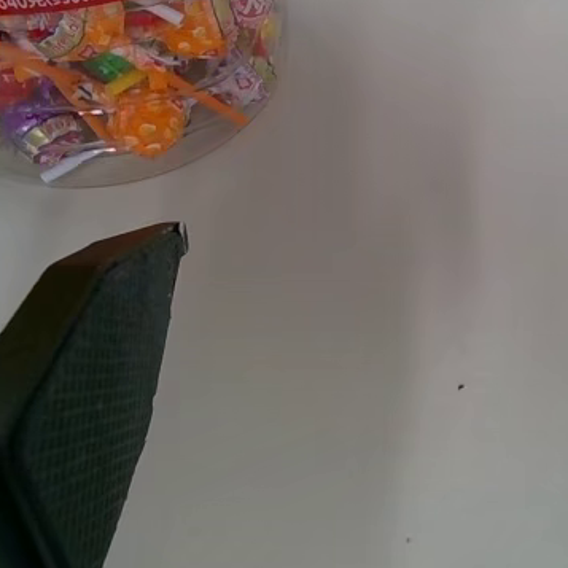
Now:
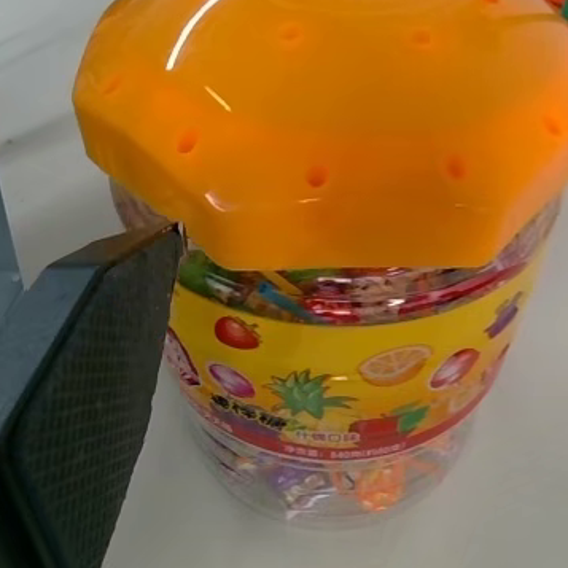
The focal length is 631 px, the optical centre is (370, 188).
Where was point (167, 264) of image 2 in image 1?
on the gripper
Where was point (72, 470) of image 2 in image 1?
on the gripper
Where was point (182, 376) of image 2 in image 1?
out of view
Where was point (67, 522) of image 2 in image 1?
on the gripper
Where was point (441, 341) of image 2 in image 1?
out of view
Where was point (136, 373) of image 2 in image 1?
on the gripper
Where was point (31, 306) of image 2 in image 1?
on the gripper
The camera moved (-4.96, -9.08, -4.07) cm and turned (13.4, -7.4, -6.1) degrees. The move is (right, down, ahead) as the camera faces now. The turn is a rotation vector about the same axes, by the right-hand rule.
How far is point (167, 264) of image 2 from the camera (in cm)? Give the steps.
In image 1: it moves with the camera, so can't triangulate
Estimated depth ≈ 9.7 cm
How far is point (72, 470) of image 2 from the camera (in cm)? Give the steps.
In image 1: it moves with the camera, so can't triangulate
Estimated depth ≈ 6.3 cm
